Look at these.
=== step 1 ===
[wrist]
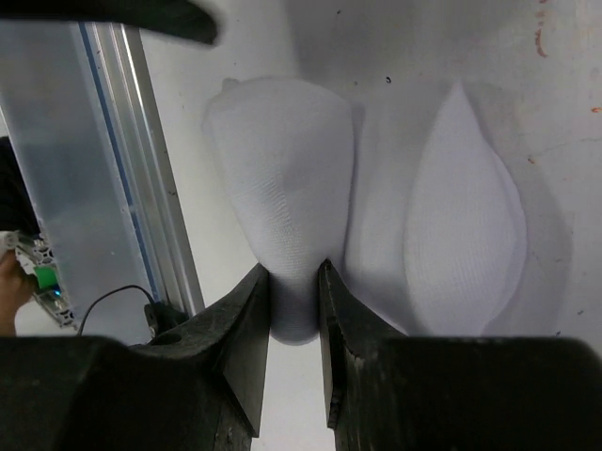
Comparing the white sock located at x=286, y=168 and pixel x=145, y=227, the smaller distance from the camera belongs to the white sock located at x=286, y=168.
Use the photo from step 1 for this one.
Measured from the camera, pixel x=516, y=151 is 101 mm away.
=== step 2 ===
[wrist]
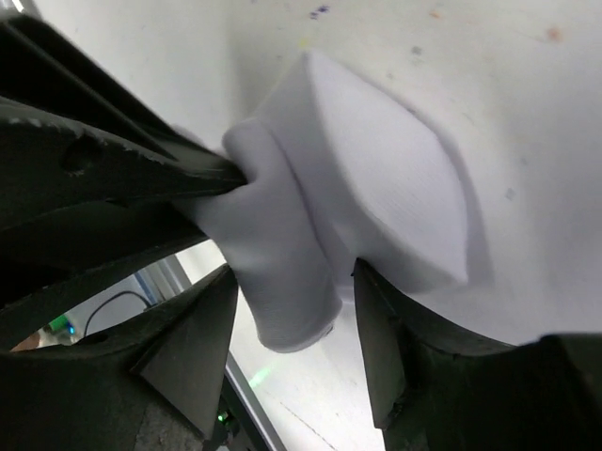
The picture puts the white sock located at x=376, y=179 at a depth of 119 mm.
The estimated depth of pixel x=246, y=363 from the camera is 271 mm.
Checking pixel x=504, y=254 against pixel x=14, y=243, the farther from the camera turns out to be pixel x=504, y=254.
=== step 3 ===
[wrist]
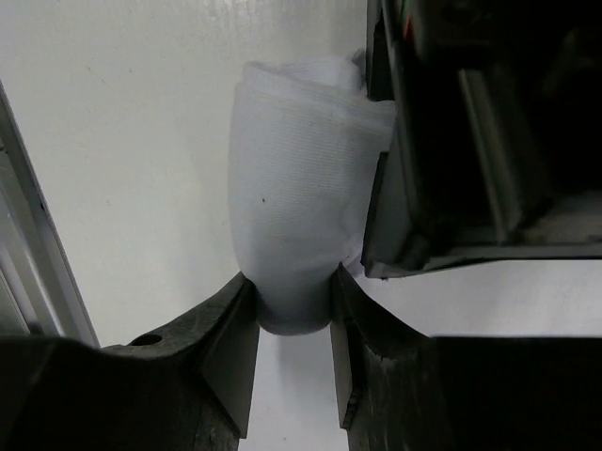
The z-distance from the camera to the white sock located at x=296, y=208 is 99 mm.
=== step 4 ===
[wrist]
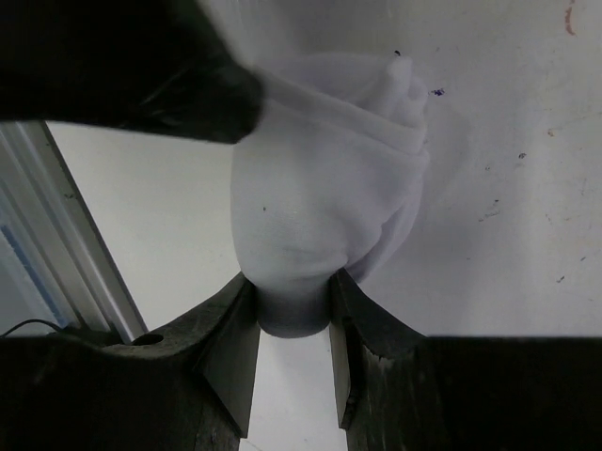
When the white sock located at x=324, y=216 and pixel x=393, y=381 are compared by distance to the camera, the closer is pixel x=393, y=381.
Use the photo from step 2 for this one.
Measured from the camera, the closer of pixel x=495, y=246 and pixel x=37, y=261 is pixel x=37, y=261.
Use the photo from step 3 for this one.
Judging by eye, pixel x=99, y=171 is 151 mm from the camera.
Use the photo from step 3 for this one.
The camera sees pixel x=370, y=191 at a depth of 99 mm.
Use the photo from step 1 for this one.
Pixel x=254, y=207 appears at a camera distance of 122 mm.
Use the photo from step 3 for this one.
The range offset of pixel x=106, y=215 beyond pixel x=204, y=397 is 98 mm.
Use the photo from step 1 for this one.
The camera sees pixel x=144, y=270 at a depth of 320 mm.
